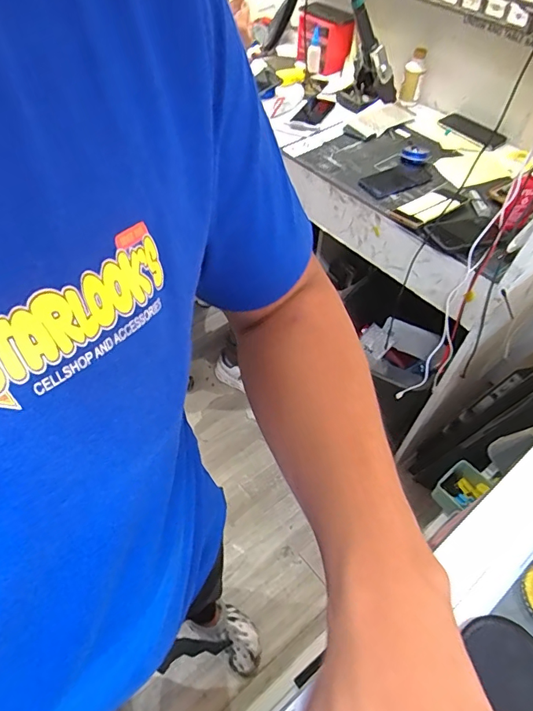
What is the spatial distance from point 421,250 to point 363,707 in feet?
2.730

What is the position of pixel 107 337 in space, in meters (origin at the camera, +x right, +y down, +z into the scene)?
(-0.056, -0.006, 0.159)

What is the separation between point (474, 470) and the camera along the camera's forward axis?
100.0 centimetres

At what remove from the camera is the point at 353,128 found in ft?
3.486

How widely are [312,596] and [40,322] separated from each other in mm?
1238

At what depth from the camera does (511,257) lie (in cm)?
79.9

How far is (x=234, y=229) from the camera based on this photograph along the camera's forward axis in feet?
0.849

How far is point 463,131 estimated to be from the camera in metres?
1.067

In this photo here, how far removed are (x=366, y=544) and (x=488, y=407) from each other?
0.974 meters

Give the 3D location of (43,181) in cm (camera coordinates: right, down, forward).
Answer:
(-6.8, -5.3, 14.0)

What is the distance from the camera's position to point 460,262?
83.3 cm

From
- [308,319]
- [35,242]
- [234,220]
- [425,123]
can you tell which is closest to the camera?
[35,242]

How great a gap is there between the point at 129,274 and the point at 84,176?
34 mm

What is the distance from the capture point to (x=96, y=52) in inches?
6.07

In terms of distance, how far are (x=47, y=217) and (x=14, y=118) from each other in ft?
0.090

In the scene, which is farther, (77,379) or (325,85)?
(325,85)

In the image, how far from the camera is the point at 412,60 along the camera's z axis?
1.070 meters

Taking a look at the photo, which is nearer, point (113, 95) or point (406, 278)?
point (113, 95)

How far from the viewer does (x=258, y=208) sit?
0.266 m

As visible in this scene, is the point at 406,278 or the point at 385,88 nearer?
the point at 406,278

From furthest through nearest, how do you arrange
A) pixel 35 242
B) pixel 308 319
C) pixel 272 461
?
pixel 272 461
pixel 308 319
pixel 35 242

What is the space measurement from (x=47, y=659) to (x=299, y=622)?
108.4 centimetres

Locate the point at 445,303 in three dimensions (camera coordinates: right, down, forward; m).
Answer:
(0.353, -0.100, 0.900)
